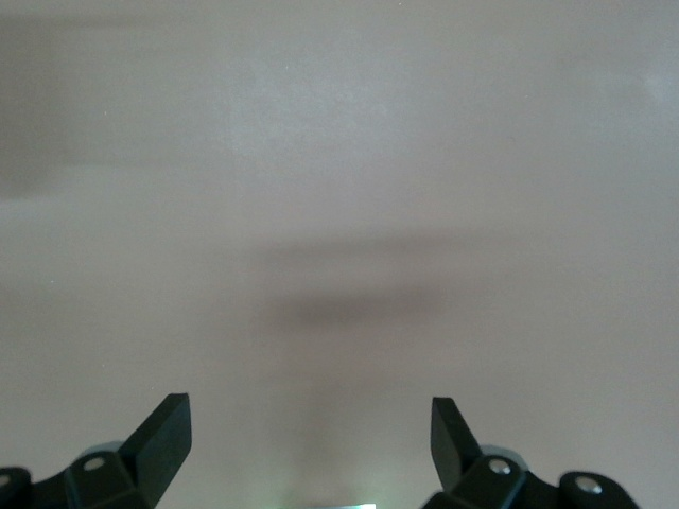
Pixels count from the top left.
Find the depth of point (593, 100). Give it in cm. It's roughly 53.7 cm from the lens.
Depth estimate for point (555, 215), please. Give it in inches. It's roughly 22.4 in from the lens.
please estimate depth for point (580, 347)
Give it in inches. I'd say 24.1 in.
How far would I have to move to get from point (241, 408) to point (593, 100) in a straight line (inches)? I get 25.9 in.
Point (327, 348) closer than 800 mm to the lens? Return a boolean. True
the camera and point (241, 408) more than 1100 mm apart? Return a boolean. False
